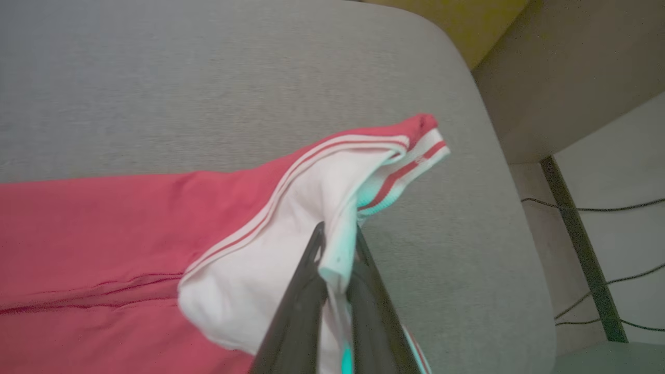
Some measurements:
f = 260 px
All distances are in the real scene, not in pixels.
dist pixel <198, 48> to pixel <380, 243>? roughly 26.5 cm
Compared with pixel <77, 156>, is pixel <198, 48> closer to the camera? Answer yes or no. no
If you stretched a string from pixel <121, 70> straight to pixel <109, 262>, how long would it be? roughly 17.9 cm
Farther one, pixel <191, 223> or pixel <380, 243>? pixel <380, 243>
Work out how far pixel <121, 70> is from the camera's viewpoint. roughly 22.9 cm
